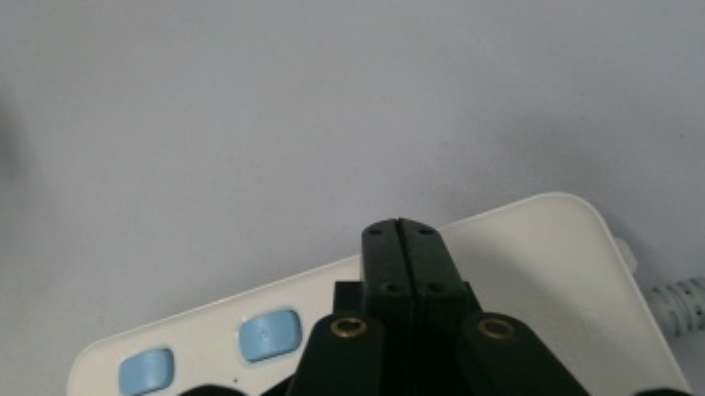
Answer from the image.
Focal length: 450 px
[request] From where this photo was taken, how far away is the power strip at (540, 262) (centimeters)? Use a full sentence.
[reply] From the lens, the power strip at (540, 262) is about 10.5 cm away.
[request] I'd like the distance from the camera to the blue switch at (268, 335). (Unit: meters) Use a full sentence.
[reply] The blue switch at (268, 335) has a depth from the camera of 0.123 m.
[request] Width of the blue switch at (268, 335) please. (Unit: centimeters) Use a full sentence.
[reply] To grasp the blue switch at (268, 335), the gripper must open about 1.1 cm.
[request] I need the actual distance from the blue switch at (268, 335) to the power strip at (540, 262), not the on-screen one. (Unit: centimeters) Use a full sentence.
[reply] As the crow flies, the blue switch at (268, 335) to the power strip at (540, 262) is 7.3 cm.
